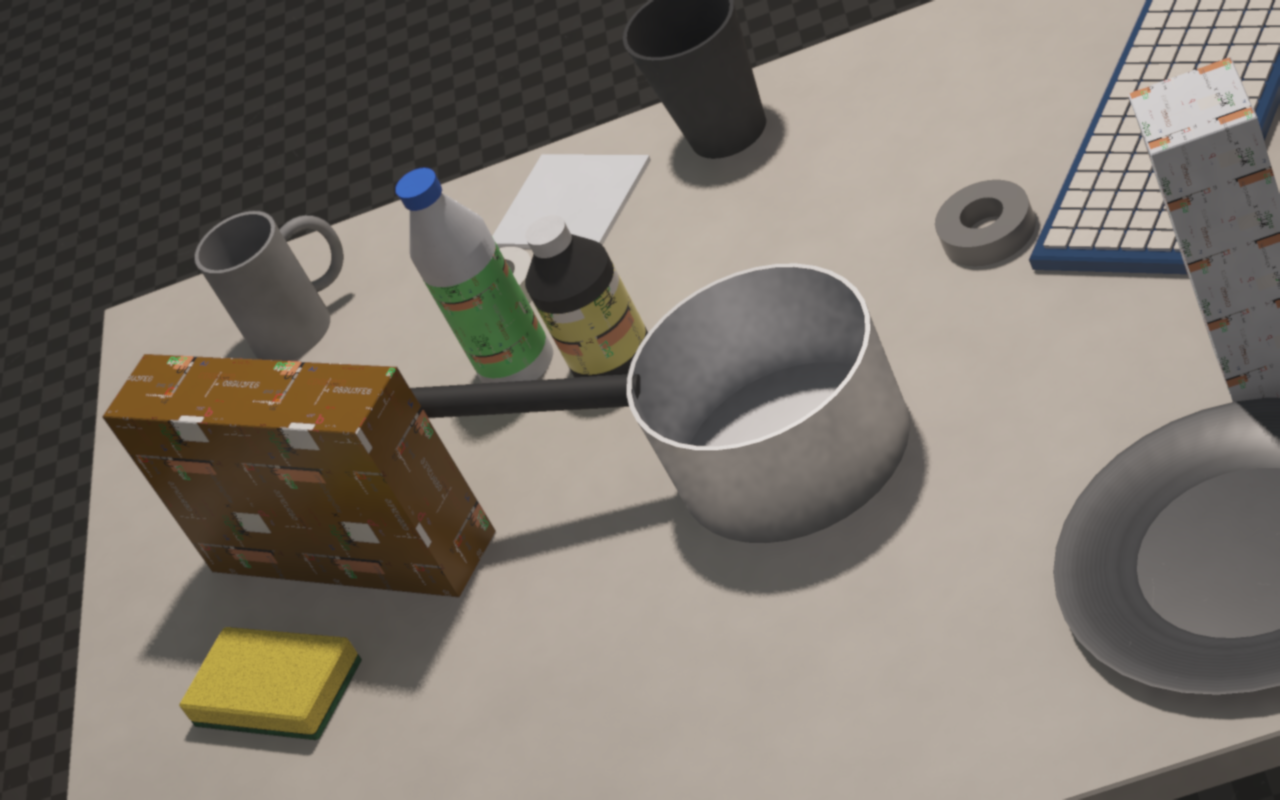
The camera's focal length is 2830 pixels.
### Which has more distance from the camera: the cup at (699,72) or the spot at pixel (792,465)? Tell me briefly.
The cup at (699,72) is farther.

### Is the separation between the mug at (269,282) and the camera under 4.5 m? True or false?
true

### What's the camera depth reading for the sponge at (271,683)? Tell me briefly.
Somewhere near 1.92 m.

